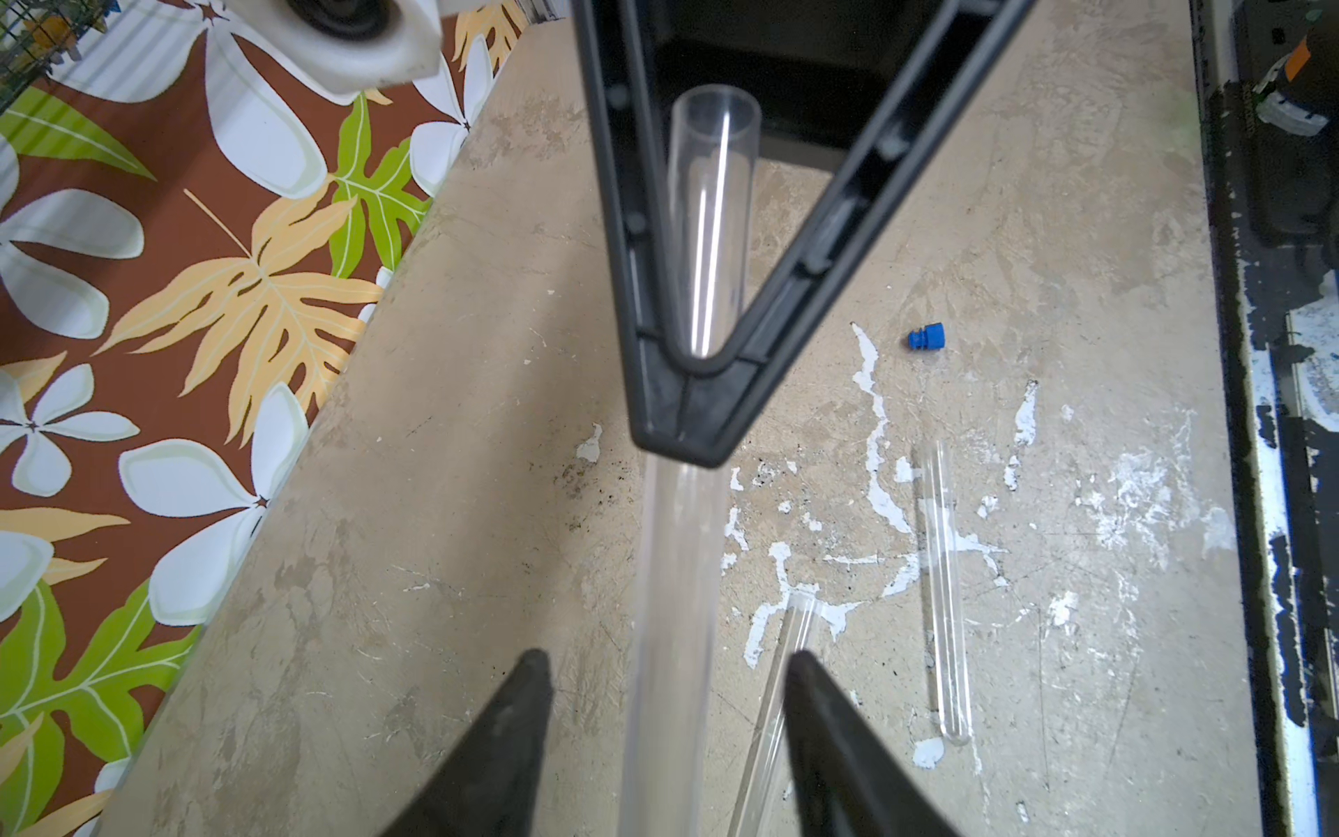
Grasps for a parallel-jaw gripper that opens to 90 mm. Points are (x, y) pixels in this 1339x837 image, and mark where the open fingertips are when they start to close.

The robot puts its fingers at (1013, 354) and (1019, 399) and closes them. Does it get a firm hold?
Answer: No

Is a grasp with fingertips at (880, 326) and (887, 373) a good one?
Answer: No

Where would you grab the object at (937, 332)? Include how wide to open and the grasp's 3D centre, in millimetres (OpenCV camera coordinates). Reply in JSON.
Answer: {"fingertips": [[919, 321], [930, 368]], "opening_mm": 35, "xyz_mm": [175, -44, 320]}

